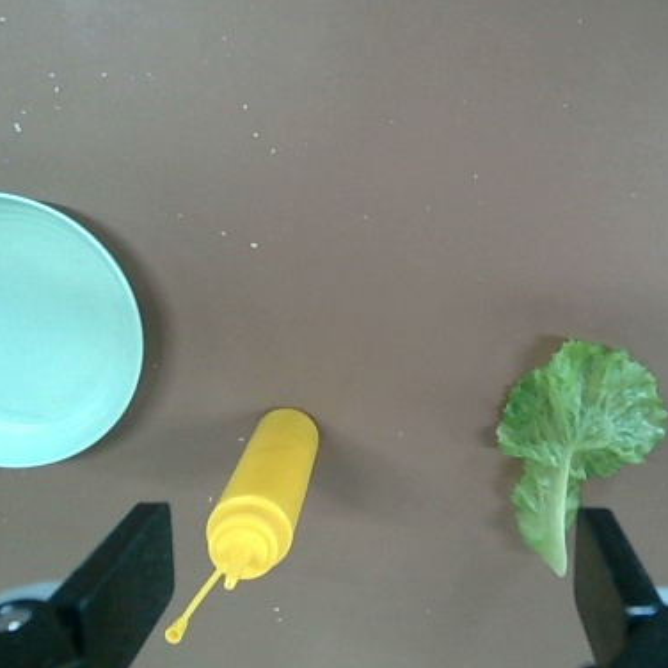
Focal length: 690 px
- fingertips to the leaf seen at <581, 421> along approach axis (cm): 32.7
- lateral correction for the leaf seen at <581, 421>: right
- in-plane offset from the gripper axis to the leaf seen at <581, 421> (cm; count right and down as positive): (12.7, 8.7)
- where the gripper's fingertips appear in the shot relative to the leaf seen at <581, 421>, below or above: below
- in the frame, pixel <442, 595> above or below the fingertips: below
